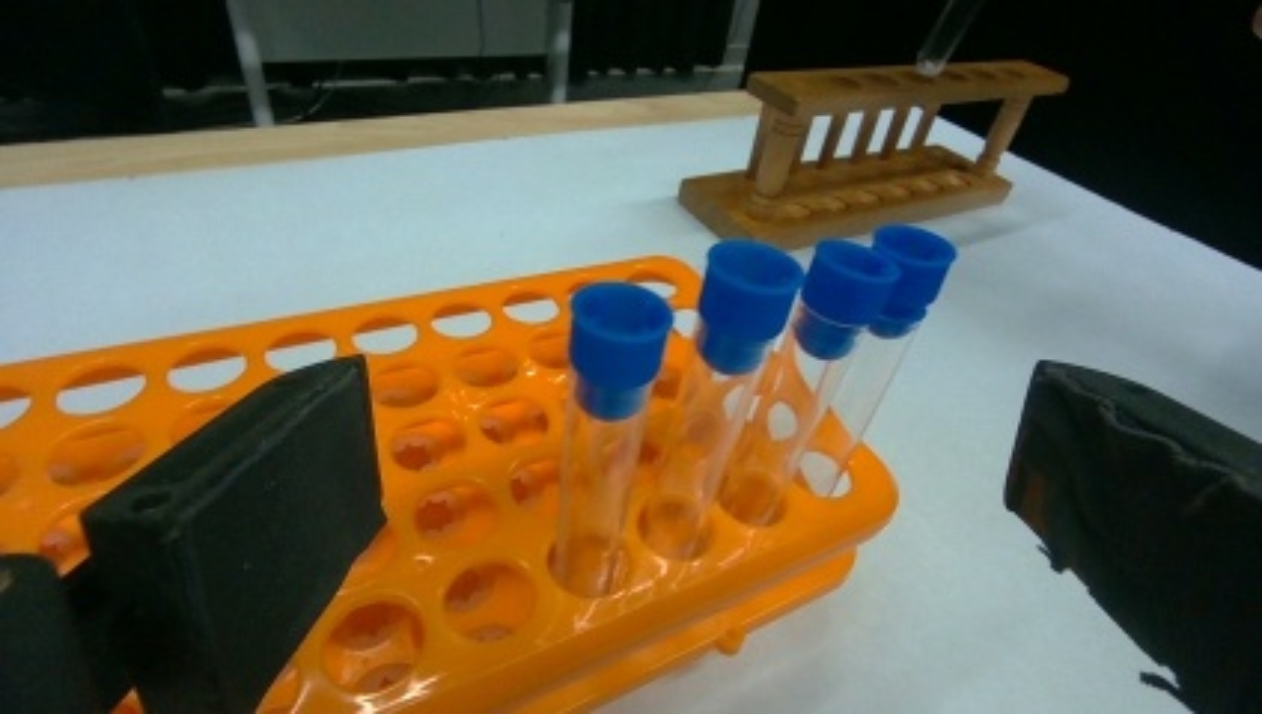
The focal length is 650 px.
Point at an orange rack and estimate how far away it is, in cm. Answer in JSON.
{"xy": [447, 632], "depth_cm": 12.5}
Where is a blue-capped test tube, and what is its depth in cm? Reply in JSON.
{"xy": [751, 284], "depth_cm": 10.2}
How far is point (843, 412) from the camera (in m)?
0.152
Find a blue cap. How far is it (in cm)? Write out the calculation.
Pixel: (623, 319)
Edge pixels: (614, 419), (623, 285)
Span in the image = sqrt((623 - 614)^2 + (419 - 285)^2) = 134 px
Actual span: about 2.2 cm
Distance from the camera = focal length * actual span / span in the image = 650 * 2.2 / 134 = 10.7 cm
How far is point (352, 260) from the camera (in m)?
0.295
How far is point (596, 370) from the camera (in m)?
0.102
